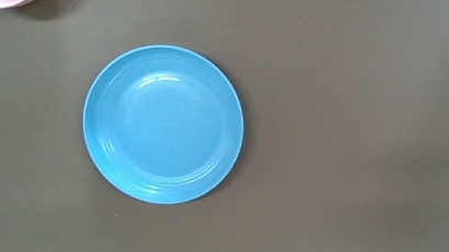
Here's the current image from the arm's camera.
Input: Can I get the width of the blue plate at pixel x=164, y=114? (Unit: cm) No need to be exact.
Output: About 20 cm, judging by the image.
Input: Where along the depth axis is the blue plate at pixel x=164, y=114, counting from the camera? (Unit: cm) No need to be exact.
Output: Approximately 54 cm.
